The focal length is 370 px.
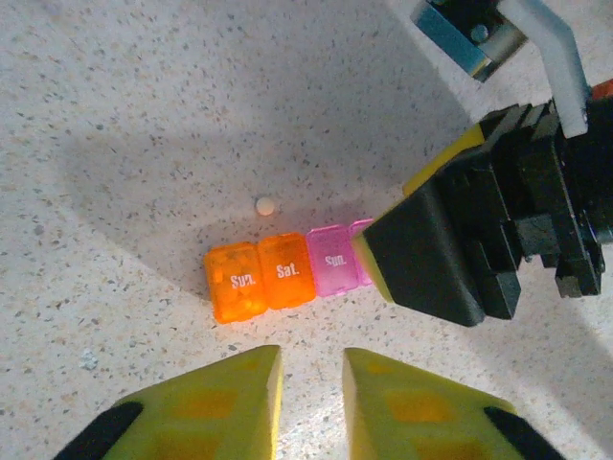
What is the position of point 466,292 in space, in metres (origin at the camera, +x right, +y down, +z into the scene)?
(0.060, 0.024, 0.140)

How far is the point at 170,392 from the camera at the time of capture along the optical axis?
69 mm

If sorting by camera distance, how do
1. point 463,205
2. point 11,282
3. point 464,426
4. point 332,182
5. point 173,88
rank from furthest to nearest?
point 332,182 → point 173,88 → point 11,282 → point 463,205 → point 464,426

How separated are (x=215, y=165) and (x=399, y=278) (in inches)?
5.13

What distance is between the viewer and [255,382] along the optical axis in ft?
0.237

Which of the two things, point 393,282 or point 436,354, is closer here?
point 393,282

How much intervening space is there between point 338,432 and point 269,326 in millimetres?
80

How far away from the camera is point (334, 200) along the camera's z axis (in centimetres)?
24.9

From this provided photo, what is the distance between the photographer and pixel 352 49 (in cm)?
27.1

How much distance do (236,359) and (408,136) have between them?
238 millimetres

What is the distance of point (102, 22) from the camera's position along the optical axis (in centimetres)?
21.1

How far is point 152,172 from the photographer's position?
0.692 ft

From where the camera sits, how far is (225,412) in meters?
0.068

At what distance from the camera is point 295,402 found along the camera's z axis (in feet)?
0.730

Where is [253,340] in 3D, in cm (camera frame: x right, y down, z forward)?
(-3.1, 6.5, 21.8)

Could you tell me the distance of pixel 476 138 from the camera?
0.652ft

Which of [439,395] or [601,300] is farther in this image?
[601,300]

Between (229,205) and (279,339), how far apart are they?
0.086 metres

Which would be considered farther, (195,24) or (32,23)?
(195,24)

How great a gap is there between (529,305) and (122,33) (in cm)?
34.6

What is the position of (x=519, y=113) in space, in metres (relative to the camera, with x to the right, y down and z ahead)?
(0.087, -0.047, 0.151)

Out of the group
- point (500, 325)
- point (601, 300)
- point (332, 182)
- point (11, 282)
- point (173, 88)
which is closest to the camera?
point (11, 282)

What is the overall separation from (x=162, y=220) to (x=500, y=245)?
16.9cm
